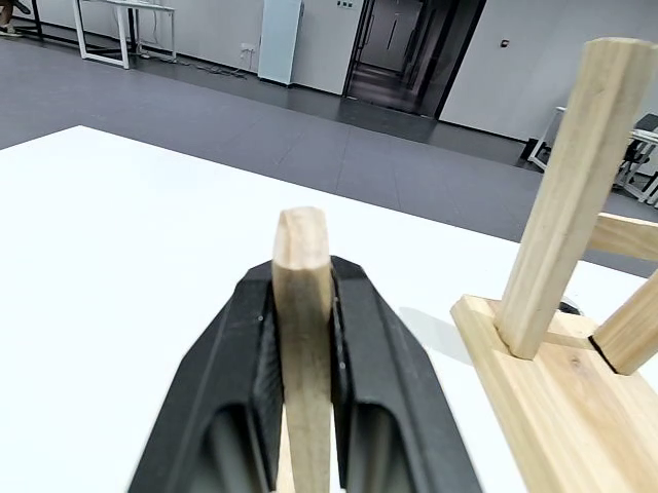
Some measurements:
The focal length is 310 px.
Given 0.9 metres, is point column 157, row 155 nearer the camera than that? Yes or no?
yes

Which of point column 168, row 329 and the short pale wooden crossbar at column 305, row 307 is the camera farther from?
point column 168, row 329

How far off is point column 243, row 328 from whoever took this picture? [m]
0.064

